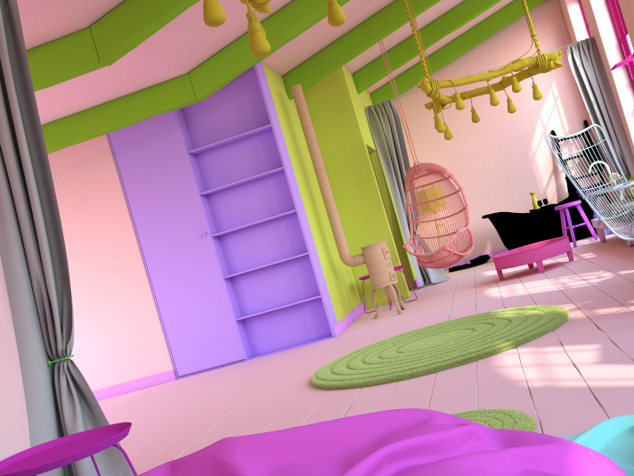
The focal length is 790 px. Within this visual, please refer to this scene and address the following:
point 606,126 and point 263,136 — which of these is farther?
point 606,126

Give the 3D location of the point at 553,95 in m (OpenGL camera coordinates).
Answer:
(3.86, 2.32, -12.99)

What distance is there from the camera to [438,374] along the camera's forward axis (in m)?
4.76

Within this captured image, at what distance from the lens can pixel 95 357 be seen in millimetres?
8826

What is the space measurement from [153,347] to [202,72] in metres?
3.08

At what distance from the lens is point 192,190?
27.9 feet

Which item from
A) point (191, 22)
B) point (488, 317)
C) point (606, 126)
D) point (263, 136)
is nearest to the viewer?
point (488, 317)

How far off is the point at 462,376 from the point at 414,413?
2445mm

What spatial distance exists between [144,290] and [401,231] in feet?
14.8

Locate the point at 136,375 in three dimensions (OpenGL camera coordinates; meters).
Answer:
(-2.00, -1.53, -8.74)

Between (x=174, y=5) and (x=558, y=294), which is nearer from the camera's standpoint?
(x=174, y=5)

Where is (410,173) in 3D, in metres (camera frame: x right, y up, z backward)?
(1.17, 0.80, -9.84)

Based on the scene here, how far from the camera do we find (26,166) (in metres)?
3.86

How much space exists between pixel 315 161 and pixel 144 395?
3.18 metres

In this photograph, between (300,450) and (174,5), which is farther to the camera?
(174,5)

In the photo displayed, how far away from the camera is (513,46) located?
13079 millimetres

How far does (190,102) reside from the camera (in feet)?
25.2

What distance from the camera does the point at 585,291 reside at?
21.0 feet

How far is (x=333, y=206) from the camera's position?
29.6 feet

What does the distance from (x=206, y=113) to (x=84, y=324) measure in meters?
2.74

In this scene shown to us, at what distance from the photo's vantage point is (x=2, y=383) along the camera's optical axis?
3604 millimetres

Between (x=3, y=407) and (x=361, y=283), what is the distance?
23.5 feet

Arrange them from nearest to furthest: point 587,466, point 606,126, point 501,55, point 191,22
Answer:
point 587,466
point 191,22
point 606,126
point 501,55
